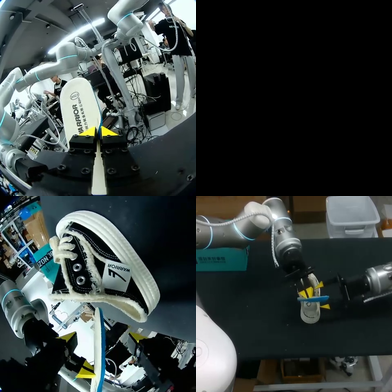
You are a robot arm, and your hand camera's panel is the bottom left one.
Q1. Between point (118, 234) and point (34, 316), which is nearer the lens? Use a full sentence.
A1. Depth-wise, of point (34, 316) and point (118, 234), the nearer is point (118, 234).

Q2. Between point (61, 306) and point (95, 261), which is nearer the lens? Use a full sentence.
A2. Depth-wise, of point (95, 261) and point (61, 306), the nearer is point (95, 261).

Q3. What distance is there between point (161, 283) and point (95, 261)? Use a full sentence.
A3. The real-world distance between point (161, 283) and point (95, 261) is approximately 10cm.

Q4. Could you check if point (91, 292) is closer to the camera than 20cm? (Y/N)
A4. Y

